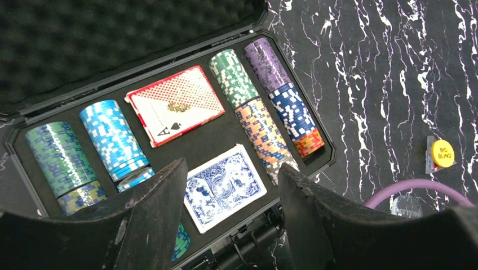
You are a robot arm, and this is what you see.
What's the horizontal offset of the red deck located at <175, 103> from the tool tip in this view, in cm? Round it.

left by 6

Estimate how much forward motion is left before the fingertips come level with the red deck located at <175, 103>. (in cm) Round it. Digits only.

12

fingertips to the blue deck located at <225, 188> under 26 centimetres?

yes

